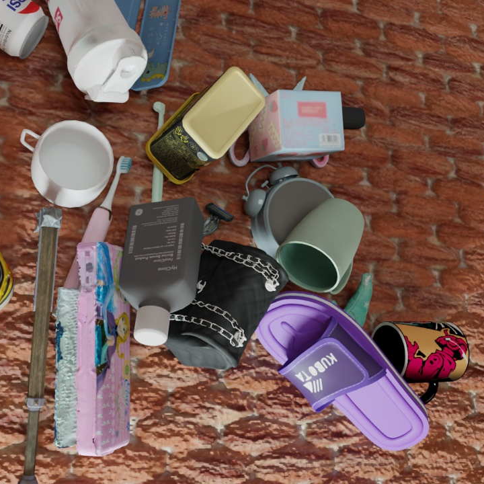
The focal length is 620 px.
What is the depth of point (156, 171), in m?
0.80
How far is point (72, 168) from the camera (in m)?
0.71
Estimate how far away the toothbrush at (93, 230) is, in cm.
75.5
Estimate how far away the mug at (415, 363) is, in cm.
83.3
